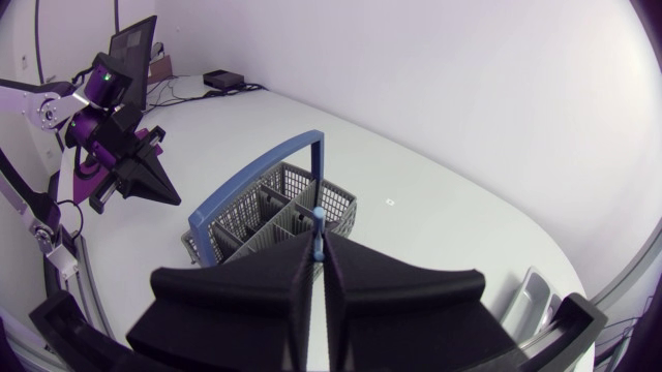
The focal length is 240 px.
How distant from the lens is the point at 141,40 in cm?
61.0

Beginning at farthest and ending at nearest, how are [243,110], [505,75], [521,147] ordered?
[243,110]
[521,147]
[505,75]

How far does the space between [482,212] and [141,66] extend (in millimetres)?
1235

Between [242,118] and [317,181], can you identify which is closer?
[317,181]

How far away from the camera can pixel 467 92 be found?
20.81 inches

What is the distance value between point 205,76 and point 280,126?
2.158 feet

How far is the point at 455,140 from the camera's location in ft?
2.014

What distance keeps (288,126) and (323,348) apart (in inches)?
25.36

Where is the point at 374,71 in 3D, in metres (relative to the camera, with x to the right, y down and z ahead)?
(0.169, -0.323, 0.680)

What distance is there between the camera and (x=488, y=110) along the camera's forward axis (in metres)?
0.507

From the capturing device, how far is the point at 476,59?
1.530 ft

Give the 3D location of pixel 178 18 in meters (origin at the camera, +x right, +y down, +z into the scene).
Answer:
(-1.124, -1.228, 1.286)

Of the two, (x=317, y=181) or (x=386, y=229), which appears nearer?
(x=317, y=181)

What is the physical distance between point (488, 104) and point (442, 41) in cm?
21.3

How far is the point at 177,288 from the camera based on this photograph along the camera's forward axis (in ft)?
0.118

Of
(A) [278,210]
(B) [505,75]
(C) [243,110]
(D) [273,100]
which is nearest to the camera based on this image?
(A) [278,210]

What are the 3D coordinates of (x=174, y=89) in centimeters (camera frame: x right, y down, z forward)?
(-80.0, -46.1, 103.8)

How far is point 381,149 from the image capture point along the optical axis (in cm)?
69.6

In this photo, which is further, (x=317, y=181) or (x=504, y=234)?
(x=504, y=234)

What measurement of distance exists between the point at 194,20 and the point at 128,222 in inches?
56.86

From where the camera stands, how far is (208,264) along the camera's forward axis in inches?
8.21

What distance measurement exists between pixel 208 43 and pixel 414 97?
1.261 metres

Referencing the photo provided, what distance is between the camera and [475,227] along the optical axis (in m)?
0.470
